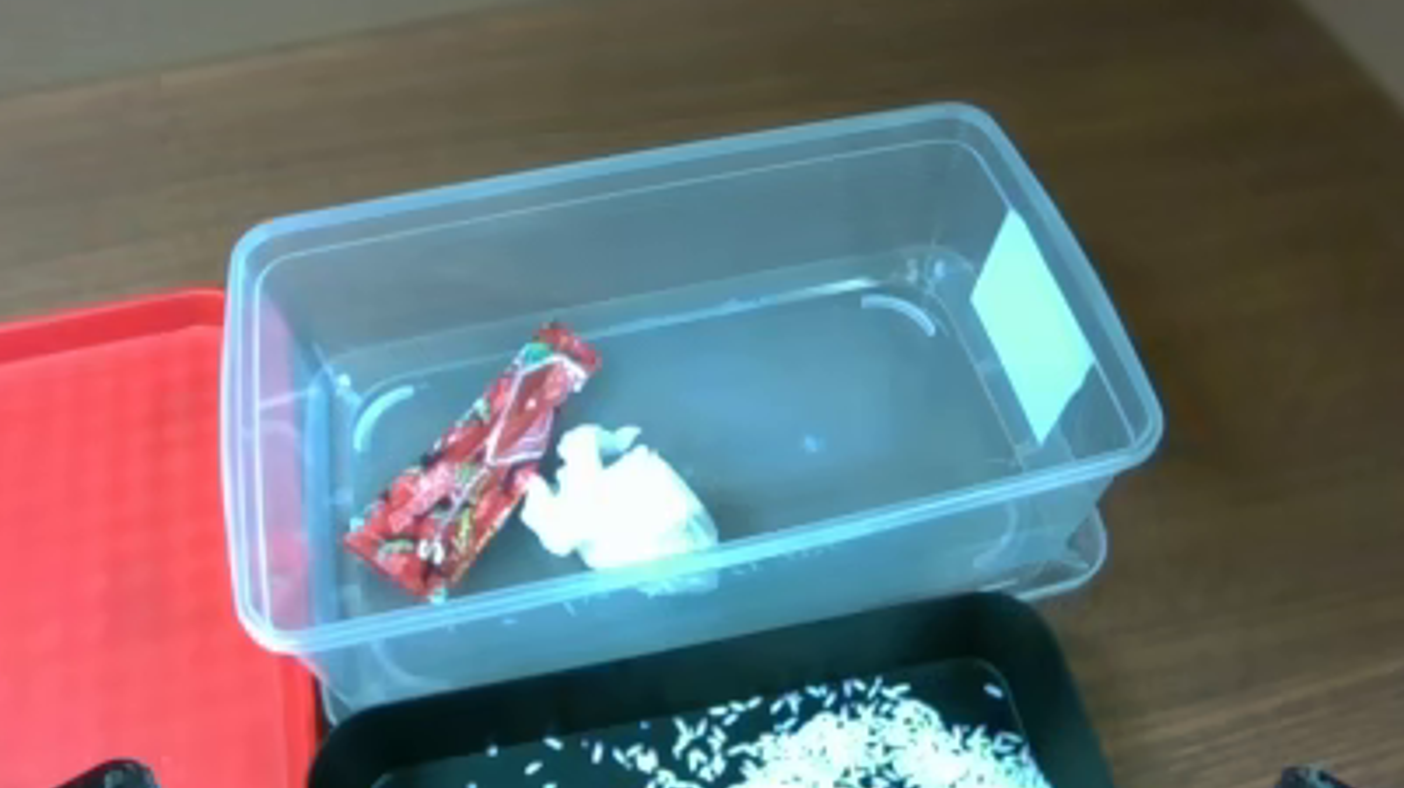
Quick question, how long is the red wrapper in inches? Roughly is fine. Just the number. 5
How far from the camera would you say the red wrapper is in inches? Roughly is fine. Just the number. 18
